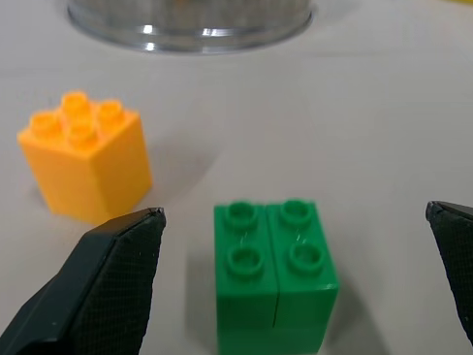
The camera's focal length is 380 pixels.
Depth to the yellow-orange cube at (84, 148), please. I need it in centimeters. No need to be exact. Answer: Approx. 13 centimeters
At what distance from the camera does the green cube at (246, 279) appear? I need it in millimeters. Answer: Approx. 99 millimeters
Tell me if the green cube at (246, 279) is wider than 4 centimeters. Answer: No
